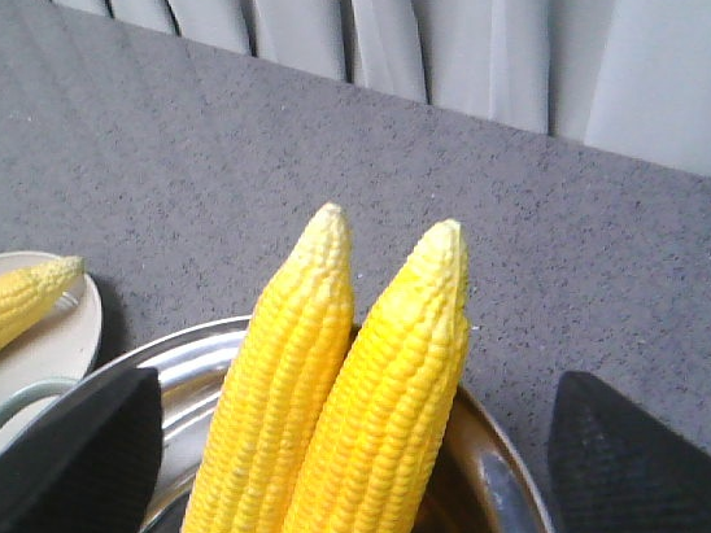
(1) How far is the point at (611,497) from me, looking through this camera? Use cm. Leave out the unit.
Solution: 9.8
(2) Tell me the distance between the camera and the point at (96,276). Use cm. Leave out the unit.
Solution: 51.3
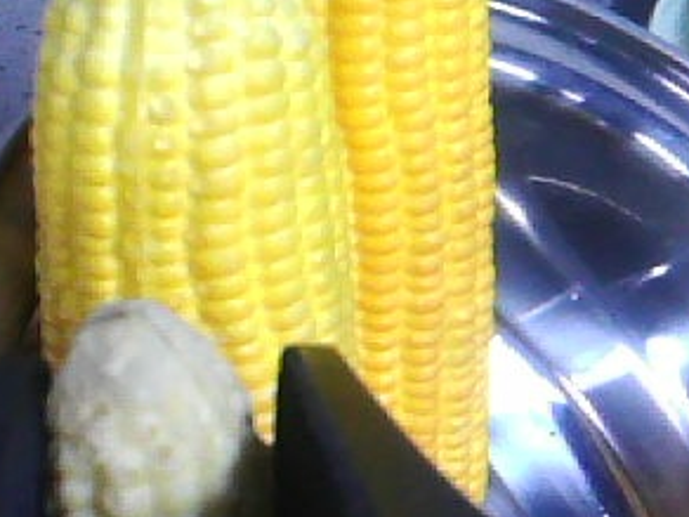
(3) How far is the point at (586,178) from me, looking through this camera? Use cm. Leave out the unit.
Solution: 27.3
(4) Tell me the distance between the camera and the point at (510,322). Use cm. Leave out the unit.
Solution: 29.7
